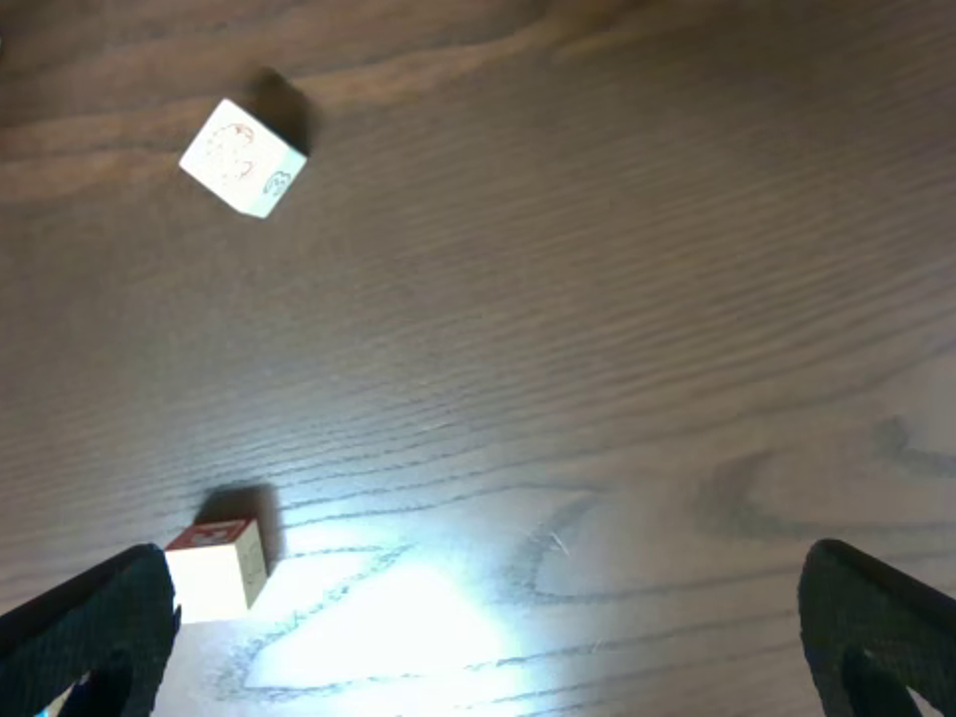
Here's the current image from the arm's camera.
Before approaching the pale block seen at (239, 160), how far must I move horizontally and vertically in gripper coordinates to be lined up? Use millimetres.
Move 87 mm to the left and 39 mm up.
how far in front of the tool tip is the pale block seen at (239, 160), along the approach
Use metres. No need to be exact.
Roughly 0.17 m ahead of the tips.
